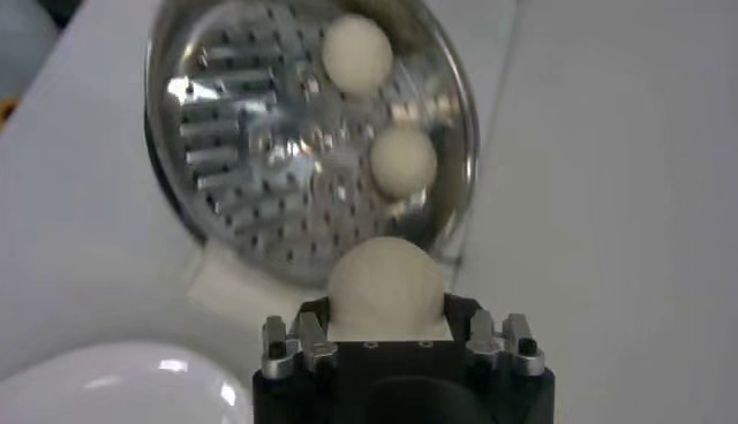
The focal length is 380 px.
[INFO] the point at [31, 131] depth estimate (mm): 384
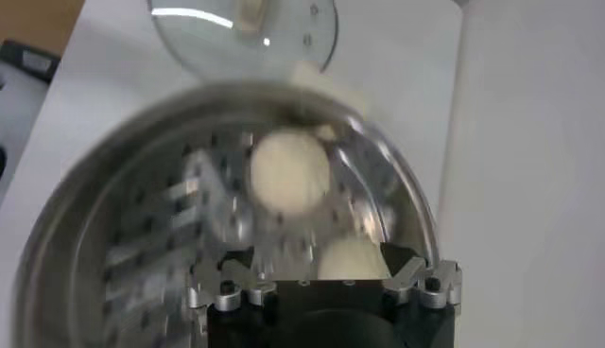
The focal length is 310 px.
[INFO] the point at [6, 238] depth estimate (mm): 338
